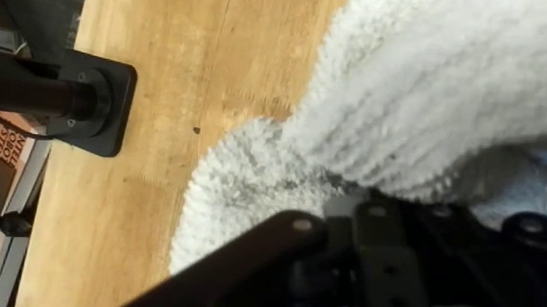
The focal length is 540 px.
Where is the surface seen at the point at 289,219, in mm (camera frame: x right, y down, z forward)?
(4, 14, 120)

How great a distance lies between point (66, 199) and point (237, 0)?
0.230 meters

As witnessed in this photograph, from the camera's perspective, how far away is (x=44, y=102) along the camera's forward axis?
40.0 centimetres

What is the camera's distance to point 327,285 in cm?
11.6

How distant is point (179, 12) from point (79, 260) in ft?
0.731

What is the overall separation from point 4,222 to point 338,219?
110.9 cm

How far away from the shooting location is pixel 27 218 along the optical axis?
111.3 centimetres

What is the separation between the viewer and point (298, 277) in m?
0.112

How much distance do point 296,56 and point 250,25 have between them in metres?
0.045

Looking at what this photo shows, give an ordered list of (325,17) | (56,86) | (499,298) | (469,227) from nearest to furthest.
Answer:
(499,298)
(469,227)
(325,17)
(56,86)

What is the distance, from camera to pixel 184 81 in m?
0.405

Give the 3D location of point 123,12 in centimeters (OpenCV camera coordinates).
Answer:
(-12.4, -11.8, 43.8)

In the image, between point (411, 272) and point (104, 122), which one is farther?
point (104, 122)

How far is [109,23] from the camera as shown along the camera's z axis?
0.447 meters

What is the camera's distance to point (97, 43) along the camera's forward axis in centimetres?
45.3

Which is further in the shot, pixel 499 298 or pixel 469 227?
pixel 469 227

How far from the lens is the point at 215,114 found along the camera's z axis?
0.390 meters
